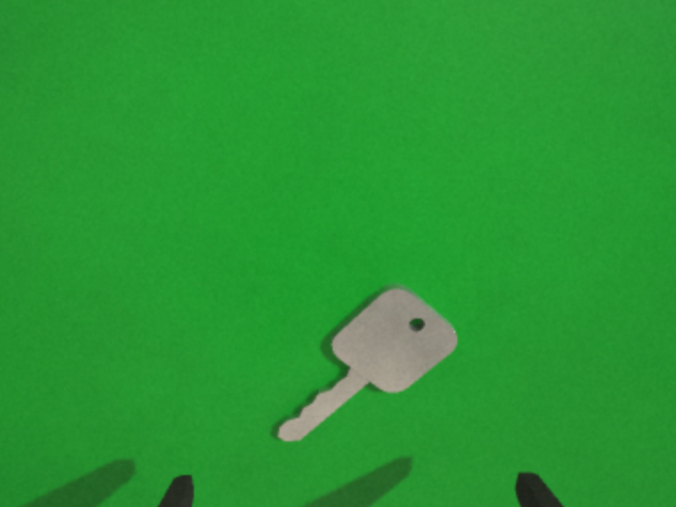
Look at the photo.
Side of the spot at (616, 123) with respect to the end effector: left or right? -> right
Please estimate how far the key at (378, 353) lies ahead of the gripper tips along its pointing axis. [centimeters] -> 2.0
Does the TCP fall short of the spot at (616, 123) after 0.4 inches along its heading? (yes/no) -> Yes
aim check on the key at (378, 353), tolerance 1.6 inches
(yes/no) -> Yes
